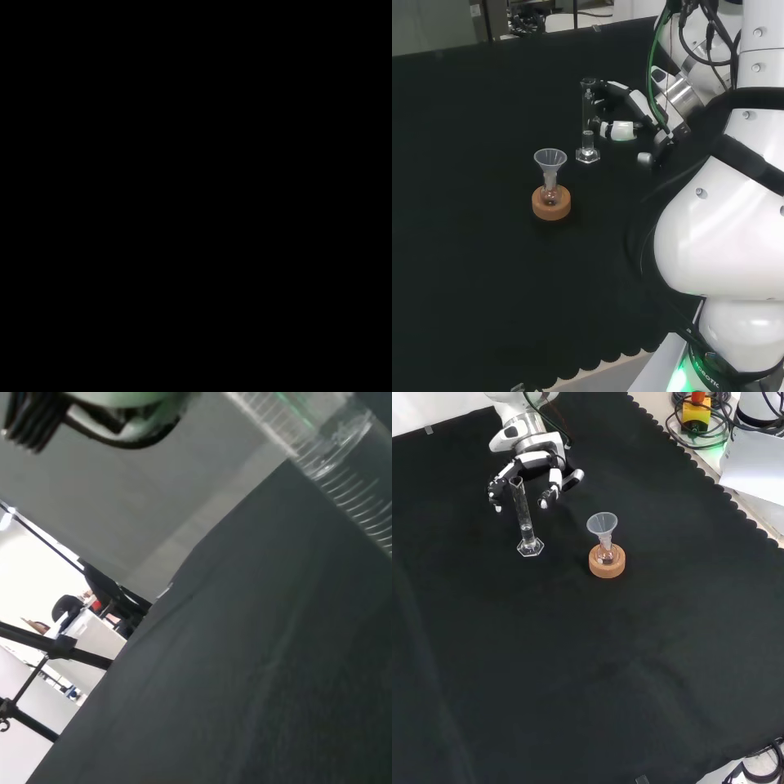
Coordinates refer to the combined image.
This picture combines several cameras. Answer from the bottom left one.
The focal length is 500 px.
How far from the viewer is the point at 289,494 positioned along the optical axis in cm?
56.6

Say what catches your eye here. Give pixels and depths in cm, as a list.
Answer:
- cylinder [372,493]: 14.9 cm

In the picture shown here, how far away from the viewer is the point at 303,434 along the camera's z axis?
0.491 feet

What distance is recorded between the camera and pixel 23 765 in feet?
7.018

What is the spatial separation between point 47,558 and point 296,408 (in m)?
6.045

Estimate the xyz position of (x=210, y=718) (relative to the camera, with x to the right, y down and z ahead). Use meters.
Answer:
(0.009, 0.074, 0.283)

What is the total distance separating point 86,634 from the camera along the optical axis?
2447mm

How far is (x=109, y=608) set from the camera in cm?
367.7

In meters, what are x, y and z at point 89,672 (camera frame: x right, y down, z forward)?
(-0.564, 0.449, 2.647)

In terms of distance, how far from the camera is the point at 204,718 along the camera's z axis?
292mm

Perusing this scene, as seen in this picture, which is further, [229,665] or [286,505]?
[286,505]

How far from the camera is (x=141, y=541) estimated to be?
1.934m

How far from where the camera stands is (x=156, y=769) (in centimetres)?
29.7

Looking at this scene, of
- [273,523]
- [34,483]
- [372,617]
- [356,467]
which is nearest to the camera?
[356,467]

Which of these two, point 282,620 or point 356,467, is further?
point 282,620

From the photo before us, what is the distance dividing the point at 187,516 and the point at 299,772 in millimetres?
1617

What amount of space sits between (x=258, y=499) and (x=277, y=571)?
1.207 ft

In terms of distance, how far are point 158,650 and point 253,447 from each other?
107.6 cm
